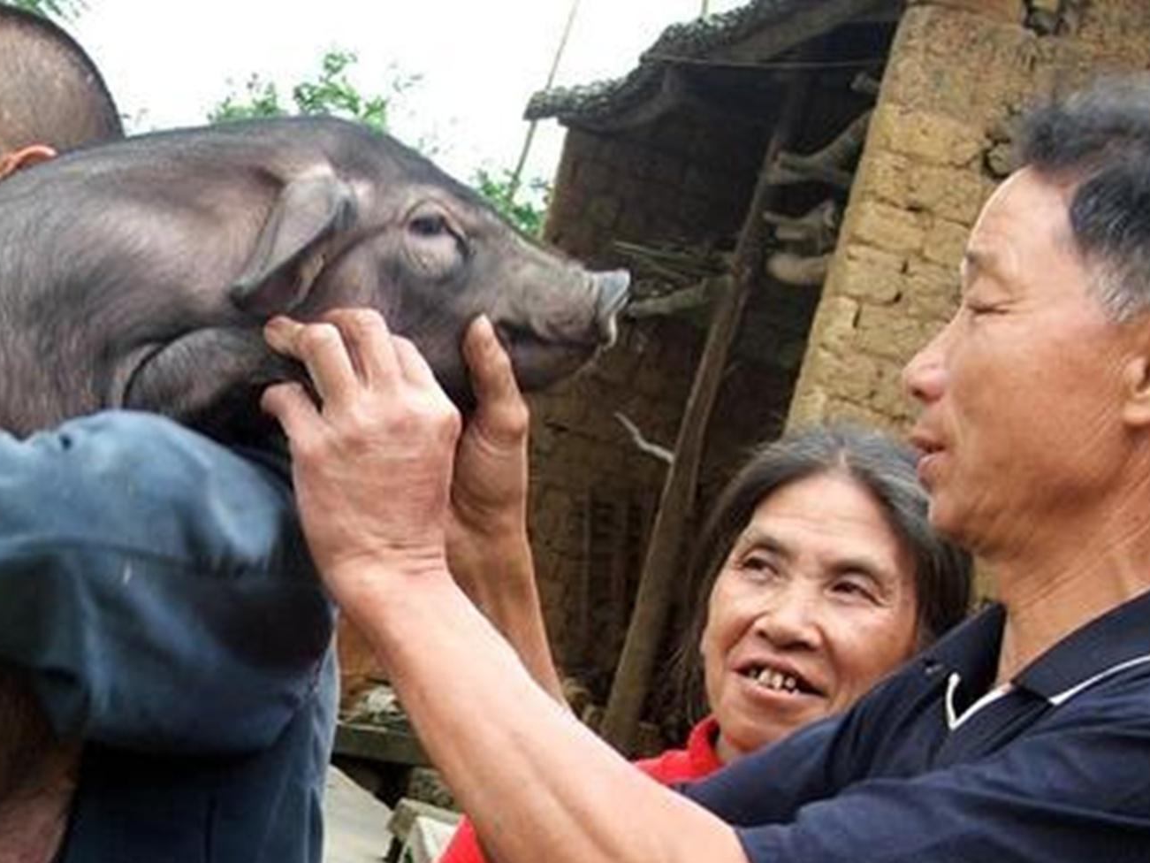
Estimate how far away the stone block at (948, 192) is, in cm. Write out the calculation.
Endpoints: (917, 175), (987, 199)
Physical size ≈ 25.0 cm
Apparent size = √((987 - 917)² + (199 - 175)²) = 74 px
Focal length ≈ 2500 px
Distance = focal length × physical size / apparent size = 2500 × 25.0 / 74 = 844.6 cm
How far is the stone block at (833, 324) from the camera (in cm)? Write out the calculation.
Endpoints: (812, 322), (855, 322)
Physical size ≈ 14.8 cm
Apparent size = 855 - 812 = 43 px
Distance = focal length × physical size / apparent size = 2500 × 14.8 / 43 = 860.5 cm
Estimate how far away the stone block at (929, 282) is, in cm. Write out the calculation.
Endpoints: (929, 252), (929, 323)
Physical size ≈ 24.0 cm
Apparent size = 323 - 252 = 71 px
Distance = focal length × physical size / apparent size = 2500 × 24.0 / 71 = 845.1 cm
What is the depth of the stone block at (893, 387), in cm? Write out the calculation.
Endpoints: (892, 362), (892, 420)
Physical size ≈ 19.8 cm
Apparent size = 420 - 362 = 58 px
Distance = focal length × physical size / apparent size = 2500 × 19.8 / 58 = 853.4 cm
